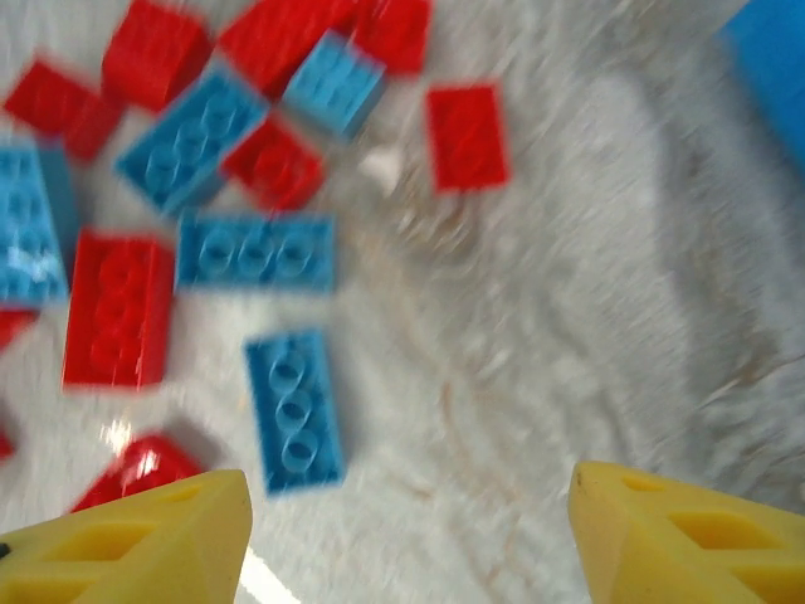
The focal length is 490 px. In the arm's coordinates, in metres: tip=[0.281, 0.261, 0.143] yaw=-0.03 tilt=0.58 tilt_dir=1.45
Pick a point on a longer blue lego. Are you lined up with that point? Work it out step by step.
Longer blue lego: pixel (292, 390)
Spot straight below the gripper: (391, 419)
Error right in the image ≈ -0.040 m
Error up in the image ≈ 0.015 m
Image right, in the arm's axes = (cos(yaw), sin(yaw)) = (cos(-0.03), sin(-0.03)) = (1.000, -0.030)
Image up, in the arm's axes = (-sin(yaw), cos(yaw)) = (0.030, 1.000)
Move = error right × image right + error up × image up = -0.040 × (1.000, -0.030) + 0.015 × (0.030, 1.000) = (-0.040, 0.016) m
Goal = tip + move = (0.281, 0.261) + (-0.040, 0.016) = (0.241, 0.277) m
Distance to move = √((-0.040)² + 0.016²) = 0.043 m
Lined up (within 0.02 m)? 0.043 ≥ 0.02, so no
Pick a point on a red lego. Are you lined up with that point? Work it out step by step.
Red lego: pixel (118, 324)
Spot straight below the gripper: (391, 419)
Error right in the image ≈ -0.111 m
Error up in the image ≈ 0.044 m
Image right, in the arm's axes = (cos(yaw), sin(yaw)) = (cos(-0.03), sin(-0.03)) = (1.000, -0.030)
Image up, in the arm's axes = (-sin(yaw), cos(yaw)) = (0.030, 1.000)
Move = error right × image right + error up × image up = -0.111 × (1.000, -0.030) + 0.044 × (0.030, 1.000) = (-0.110, 0.047) m
Goal = tip + move = (0.281, 0.261) + (-0.110, 0.047) = (0.171, 0.308) m
Distance to move = √((-0.110)² + 0.047²) = 0.120 m
Lined up (within 0.02 m)? 0.120 ≥ 0.02, so no
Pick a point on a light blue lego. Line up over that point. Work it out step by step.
Light blue lego: pixel (171, 164)
Spot straight below the gripper: (391, 419)
Error right in the image ≈ -0.093 m
Error up in the image ≈ 0.112 m
Image right, in the arm's axes = (cos(yaw), sin(yaw)) = (cos(-0.03), sin(-0.03)) = (1.000, -0.030)
Image up, in the arm's axes = (-sin(yaw), cos(yaw)) = (0.030, 1.000)
Move = error right × image right + error up × image up = -0.093 × (1.000, -0.030) + 0.112 × (0.030, 1.000) = (-0.090, 0.115) m
Goal = tip + move = (0.281, 0.261) + (-0.090, 0.115) = (0.191, 0.376) m
Distance to move = √((-0.090)² + 0.115²) = 0.146 m
Already lined up (within 0.02 m)? 0.146 ≥ 0.02, so no
